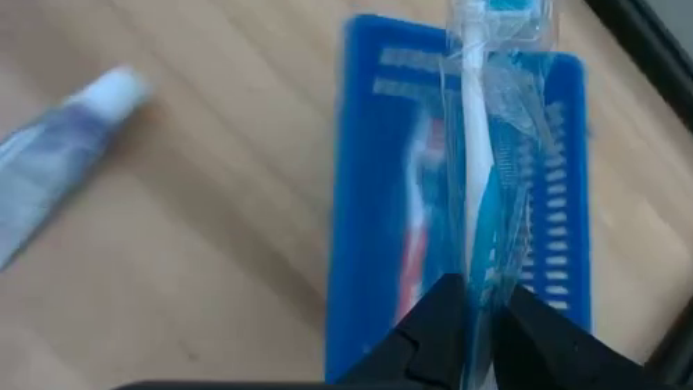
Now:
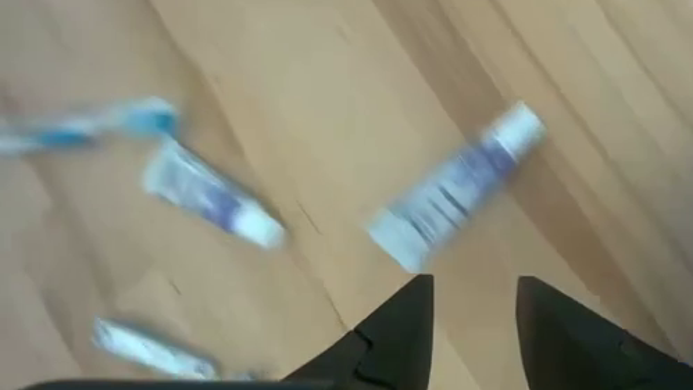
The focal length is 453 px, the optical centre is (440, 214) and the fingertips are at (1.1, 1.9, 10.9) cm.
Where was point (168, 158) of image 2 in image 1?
out of view
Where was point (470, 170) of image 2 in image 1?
[55, 138]
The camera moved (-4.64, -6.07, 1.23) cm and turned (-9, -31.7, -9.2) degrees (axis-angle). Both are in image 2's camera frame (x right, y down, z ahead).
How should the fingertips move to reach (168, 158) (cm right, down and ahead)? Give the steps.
In image 1: out of view, so can't triangulate
Depth by eye: about 26.4 cm
Right of the camera: about -16.0 cm
Down from the camera: about -3.3 cm
Offset = (right, down, depth) - fingertips = (-16.0, -3.3, 26.4) - (1.1, 1.9, 10.9) = (-17.1, -5.2, 15.5) cm
Between the fingers? no
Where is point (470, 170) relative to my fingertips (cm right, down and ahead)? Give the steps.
In image 1: (55, 138)
Lens distortion: small
Corrected for the turn = (55, 138) rotated by (9, 31.7, 9.2) degrees = (381, 56)
Disparity in y = 56 - 170 = -114 px
Pixels from centre = 56 - 214 = -158 px
Depth = (focal length * move down - pixels from centre * move ahead) / disparity = (453 * (-6.07) - (-158) * 1.23) / (-114) = (-2749.71 - (-194.34)) / (-114) = -2555.37 / (-114) = 22.4 cm
Right of the camera = (x - centre x) * depth / focal length = (470 - 440) * 22.4 / 453 = 1.5 cm
Down from the camera = (y - centre y) * depth / focal length = (170 - 214) * 22.4 / 453 = -2.2 cm
Offset = (right, down, depth) - fingertips = (1.5, -2.2, 22.4) - (1.1, 1.9, 10.9) = (0.4, -4.1, 11.5) cm
Between the fingers? no
